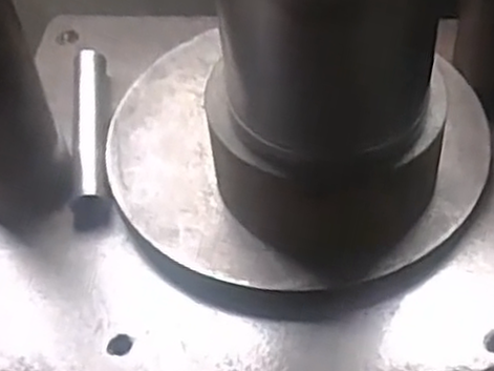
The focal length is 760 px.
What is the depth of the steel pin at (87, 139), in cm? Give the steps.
Edge pixels: (91, 48), (90, 232)
Actual size ≈ 13.2 cm
Size in pixels = √((91 − 90)² + (232 − 48)²) = 184 px
Distance = focal length × actual size ÷ size in pixels = 760 × 13.2 ÷ 184 = 54.5 cm
